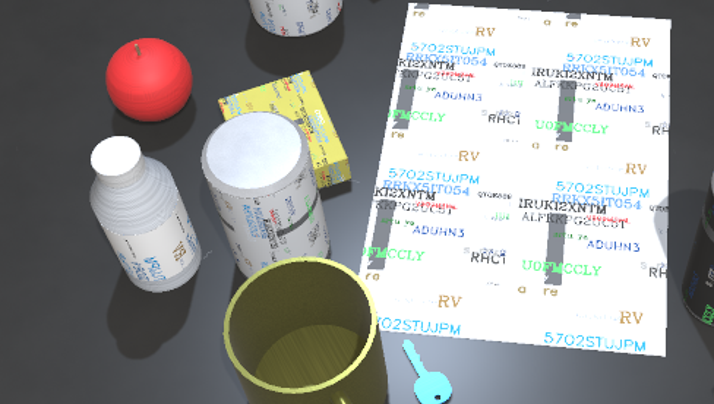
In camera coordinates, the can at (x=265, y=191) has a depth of 27 inches.
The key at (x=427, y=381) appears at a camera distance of 29 inches.
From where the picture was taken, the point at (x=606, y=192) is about 32 inches away.
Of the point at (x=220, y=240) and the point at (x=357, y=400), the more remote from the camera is the point at (x=220, y=240).
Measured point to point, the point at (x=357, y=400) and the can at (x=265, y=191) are 5 inches apart.
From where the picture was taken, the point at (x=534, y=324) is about 30 inches away.
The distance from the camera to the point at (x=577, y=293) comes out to 30 inches.
